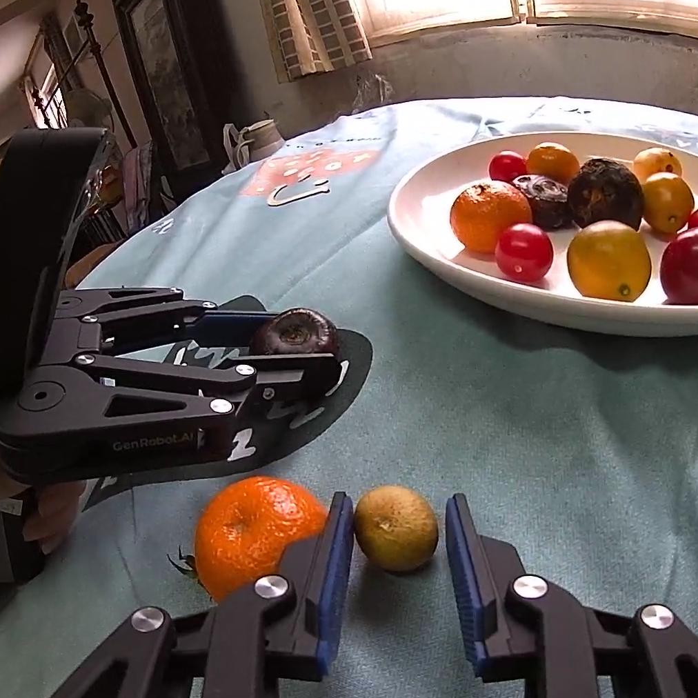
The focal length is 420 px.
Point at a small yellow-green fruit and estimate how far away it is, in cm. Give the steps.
Pixel: (396, 527)
Opposite edges: (396, 485), (396, 574)
Size in pixels = 574 - 485 = 89 px
True size: about 2.6 cm
Depth = focal length * true size / size in pixels = 420 * 2.6 / 89 = 12.3 cm
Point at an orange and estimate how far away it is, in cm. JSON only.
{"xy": [256, 534], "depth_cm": 10.4}
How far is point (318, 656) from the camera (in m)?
0.065
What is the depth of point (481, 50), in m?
0.814
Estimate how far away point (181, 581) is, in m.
0.134
